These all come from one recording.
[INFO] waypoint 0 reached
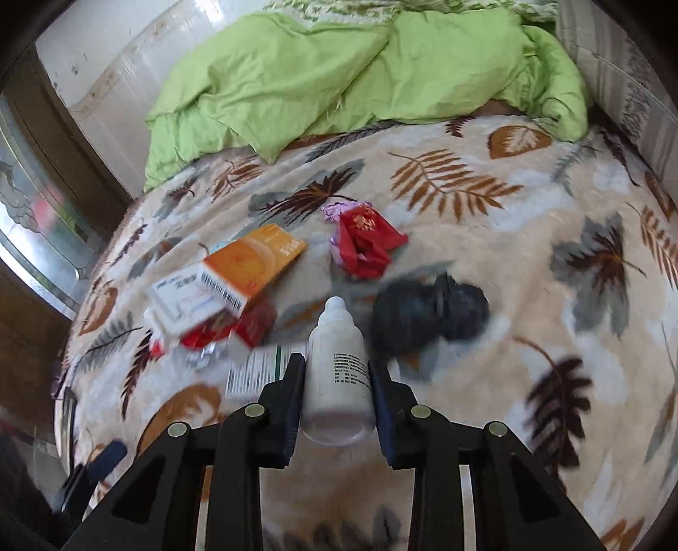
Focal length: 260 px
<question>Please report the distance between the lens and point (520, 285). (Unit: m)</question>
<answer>0.160 meters.</answer>
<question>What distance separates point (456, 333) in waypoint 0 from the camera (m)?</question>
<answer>0.162 meters.</answer>
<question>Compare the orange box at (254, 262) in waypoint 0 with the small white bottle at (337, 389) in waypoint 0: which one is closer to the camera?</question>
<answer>The small white bottle.</answer>
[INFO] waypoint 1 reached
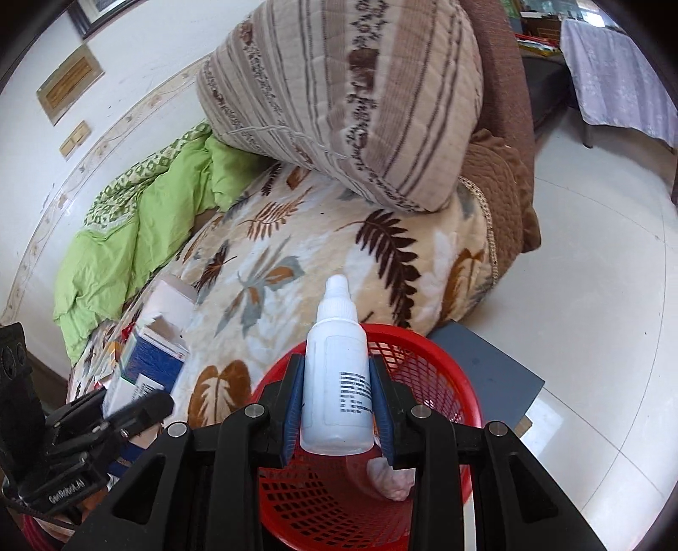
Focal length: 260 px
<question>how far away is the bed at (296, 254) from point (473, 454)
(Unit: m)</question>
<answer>0.335 meters.</answer>
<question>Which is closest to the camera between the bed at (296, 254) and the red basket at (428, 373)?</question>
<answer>The red basket.</answer>
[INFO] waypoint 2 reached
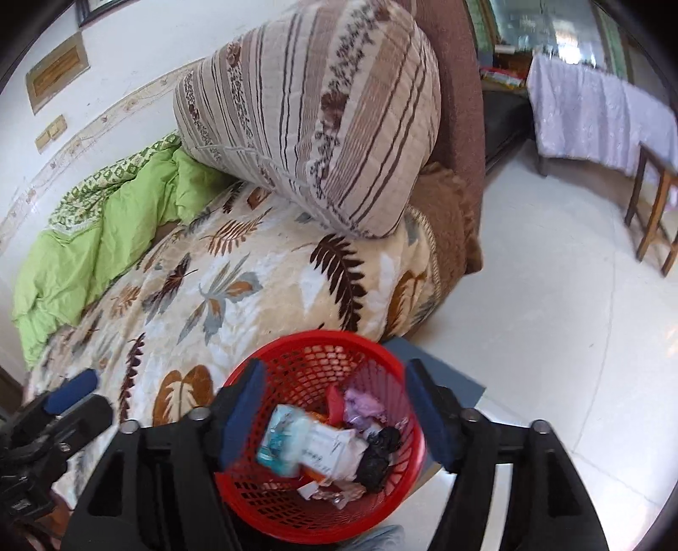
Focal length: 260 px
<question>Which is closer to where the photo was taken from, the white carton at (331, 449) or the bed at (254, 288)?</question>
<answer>The white carton.</answer>
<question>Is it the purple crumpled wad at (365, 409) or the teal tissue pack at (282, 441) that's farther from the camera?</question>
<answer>The purple crumpled wad.</answer>
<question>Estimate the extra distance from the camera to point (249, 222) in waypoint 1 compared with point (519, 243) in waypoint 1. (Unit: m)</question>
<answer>0.161 meters.</answer>
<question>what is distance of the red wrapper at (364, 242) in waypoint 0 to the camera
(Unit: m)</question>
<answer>0.192 meters.</answer>
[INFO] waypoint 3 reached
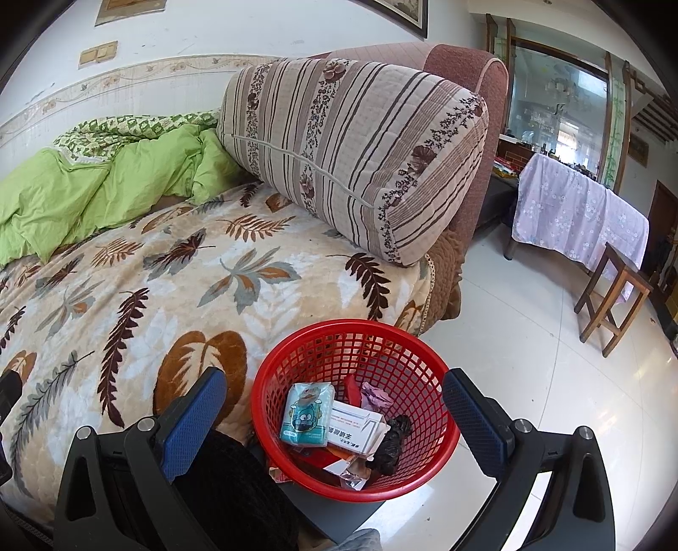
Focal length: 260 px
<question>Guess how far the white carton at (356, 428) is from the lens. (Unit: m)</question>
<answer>0.258 meters.</answer>
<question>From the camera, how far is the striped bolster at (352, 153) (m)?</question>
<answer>0.380 meters.</answer>
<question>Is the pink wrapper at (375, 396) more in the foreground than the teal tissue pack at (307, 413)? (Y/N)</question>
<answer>N.</answer>
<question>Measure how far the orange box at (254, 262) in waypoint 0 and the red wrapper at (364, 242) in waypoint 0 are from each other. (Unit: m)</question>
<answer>0.085 meters.</answer>
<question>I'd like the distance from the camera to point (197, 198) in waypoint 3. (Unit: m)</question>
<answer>0.620 meters.</answer>
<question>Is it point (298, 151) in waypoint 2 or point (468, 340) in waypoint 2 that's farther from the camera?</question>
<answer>Point (468, 340) in waypoint 2.</answer>
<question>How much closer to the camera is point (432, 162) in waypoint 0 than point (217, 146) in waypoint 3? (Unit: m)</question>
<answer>0.378 meters.</answer>
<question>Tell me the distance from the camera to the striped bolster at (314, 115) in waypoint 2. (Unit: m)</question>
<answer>0.232 meters.</answer>
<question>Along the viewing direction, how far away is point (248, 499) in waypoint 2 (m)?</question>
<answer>0.180 meters.</answer>
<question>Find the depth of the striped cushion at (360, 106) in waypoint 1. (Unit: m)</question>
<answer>0.189 meters.</answer>
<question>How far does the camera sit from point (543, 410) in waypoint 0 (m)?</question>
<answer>0.114 meters.</answer>
